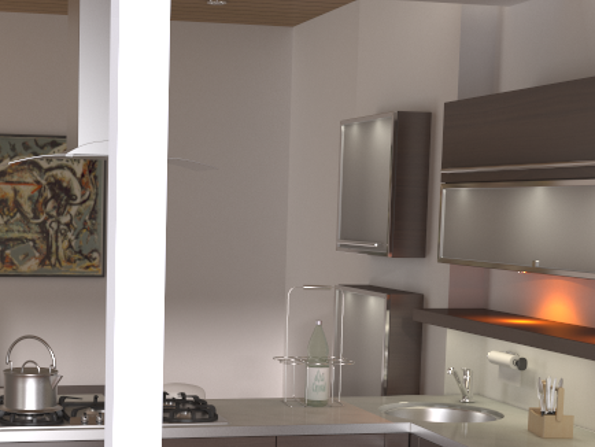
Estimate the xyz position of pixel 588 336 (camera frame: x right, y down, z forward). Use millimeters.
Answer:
(912, 362, 3958)

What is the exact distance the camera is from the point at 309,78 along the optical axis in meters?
7.02

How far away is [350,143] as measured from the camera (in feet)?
18.3

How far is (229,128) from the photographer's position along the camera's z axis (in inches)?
283

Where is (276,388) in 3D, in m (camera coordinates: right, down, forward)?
(-0.13, 0.99, 7.31)

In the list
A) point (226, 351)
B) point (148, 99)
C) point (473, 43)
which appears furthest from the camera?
point (226, 351)

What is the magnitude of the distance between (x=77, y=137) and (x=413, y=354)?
1.86 m

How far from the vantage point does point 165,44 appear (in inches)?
23.5

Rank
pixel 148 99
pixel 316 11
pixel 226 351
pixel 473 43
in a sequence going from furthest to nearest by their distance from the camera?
pixel 226 351
pixel 316 11
pixel 473 43
pixel 148 99

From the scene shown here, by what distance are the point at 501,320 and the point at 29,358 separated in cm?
328

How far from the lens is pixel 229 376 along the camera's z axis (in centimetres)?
722

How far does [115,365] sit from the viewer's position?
22.3 inches

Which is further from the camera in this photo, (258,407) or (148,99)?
(258,407)

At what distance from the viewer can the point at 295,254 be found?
717cm

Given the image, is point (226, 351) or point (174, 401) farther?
point (226, 351)

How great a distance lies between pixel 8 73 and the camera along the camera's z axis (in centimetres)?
676

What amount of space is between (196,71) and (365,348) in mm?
2436

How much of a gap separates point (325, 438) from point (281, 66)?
11.5 feet

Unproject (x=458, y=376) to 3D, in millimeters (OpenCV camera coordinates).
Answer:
(607, 582, 4687)

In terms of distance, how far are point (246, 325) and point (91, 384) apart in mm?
993

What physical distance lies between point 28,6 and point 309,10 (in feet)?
4.95

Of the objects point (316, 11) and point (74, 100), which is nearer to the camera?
point (74, 100)

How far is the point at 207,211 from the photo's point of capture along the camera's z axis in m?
7.15
